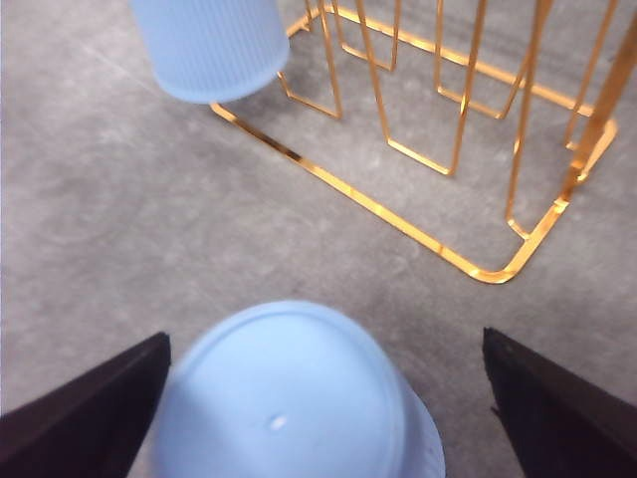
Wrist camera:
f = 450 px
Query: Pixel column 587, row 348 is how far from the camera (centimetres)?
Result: 19.6cm
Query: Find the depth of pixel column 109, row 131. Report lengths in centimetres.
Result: 31.7cm
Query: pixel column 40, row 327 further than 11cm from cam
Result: yes
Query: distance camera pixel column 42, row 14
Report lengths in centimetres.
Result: 41.4cm
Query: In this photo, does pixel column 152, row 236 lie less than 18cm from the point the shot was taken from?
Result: no
